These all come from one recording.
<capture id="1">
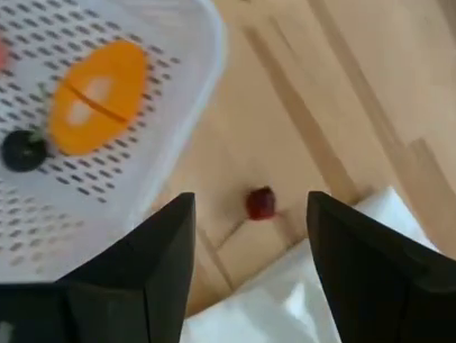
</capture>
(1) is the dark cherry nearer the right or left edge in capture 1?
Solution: Left.
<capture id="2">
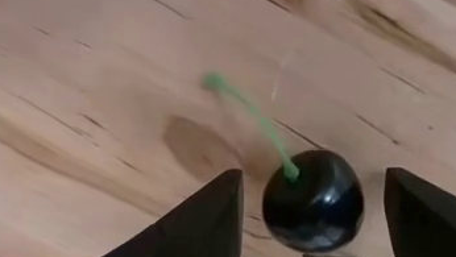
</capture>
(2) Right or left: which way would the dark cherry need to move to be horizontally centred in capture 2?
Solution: Left.
